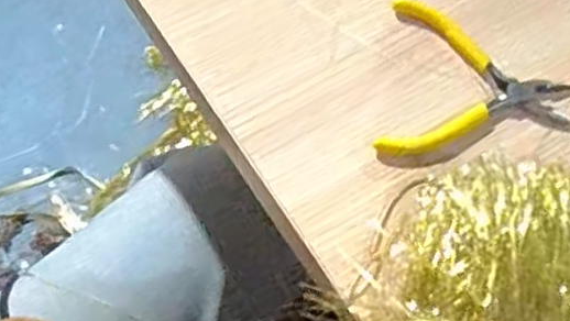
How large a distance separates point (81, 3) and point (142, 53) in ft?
0.544

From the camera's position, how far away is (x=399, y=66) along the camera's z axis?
0.435 metres

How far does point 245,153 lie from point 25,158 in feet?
3.002

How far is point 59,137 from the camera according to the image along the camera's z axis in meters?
1.255

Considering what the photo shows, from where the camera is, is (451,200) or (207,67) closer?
(451,200)

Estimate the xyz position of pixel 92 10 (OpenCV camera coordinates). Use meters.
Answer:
(-0.331, -0.259, 1.365)

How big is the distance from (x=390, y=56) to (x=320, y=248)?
0.123 m

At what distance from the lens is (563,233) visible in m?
0.337

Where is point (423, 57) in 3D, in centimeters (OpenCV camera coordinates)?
(7.7, -5.7, 43.8)

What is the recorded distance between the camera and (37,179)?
1.195 m

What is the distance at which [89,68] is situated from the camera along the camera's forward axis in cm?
131.8

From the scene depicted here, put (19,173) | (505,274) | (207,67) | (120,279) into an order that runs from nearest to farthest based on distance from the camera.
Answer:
(505,274)
(207,67)
(120,279)
(19,173)

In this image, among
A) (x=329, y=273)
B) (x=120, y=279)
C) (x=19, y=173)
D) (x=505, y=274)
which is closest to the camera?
(x=505, y=274)

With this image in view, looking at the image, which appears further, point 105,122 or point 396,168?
point 105,122

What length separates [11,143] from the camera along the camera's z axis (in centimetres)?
125.7

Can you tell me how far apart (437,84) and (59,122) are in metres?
0.954

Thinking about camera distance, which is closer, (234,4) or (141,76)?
(234,4)

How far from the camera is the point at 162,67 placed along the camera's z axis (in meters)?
1.282

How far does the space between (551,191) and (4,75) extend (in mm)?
1208

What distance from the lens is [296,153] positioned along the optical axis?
40.6 centimetres

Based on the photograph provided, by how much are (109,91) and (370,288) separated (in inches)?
39.38

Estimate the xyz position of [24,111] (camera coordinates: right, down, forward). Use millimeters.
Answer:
(-432, -81, 1312)

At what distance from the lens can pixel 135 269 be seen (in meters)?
0.554
